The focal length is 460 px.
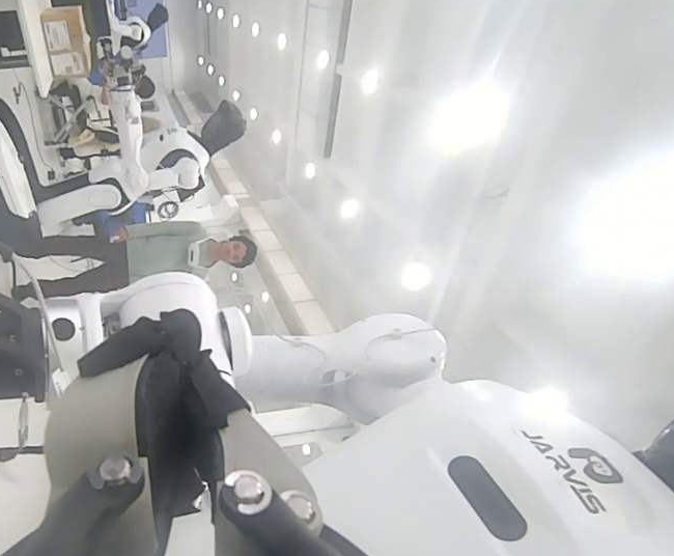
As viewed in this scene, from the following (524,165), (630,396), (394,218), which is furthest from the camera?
(394,218)

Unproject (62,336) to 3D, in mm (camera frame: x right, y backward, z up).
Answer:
(-163, -243, -32)

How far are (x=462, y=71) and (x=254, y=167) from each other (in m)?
3.083

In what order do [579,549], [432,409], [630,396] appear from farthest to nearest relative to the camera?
[630,396] → [432,409] → [579,549]

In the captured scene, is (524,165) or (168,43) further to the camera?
(168,43)

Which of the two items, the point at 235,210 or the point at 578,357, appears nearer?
the point at 578,357

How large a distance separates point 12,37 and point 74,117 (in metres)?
1.162

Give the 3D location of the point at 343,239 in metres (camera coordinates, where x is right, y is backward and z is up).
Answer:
(-0.022, -6.270, 0.428)

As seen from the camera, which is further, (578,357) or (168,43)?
(168,43)

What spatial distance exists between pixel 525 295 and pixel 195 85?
483.1 cm

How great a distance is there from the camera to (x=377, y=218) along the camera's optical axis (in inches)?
231.81

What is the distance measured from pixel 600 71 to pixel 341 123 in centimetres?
276.9

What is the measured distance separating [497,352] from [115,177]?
12.381 feet

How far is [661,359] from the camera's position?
3.871m

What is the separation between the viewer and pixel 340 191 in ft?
20.851

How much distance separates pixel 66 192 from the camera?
2.414 m

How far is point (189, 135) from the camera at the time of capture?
2.432m

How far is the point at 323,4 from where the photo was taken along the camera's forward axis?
6.275 metres

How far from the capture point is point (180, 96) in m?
6.442

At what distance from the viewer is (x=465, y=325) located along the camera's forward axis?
5122mm

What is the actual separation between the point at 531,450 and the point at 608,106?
4.225 m

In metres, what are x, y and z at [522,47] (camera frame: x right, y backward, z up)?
(1.247, -4.586, 1.668)

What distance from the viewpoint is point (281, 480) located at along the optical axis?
9.3 cm
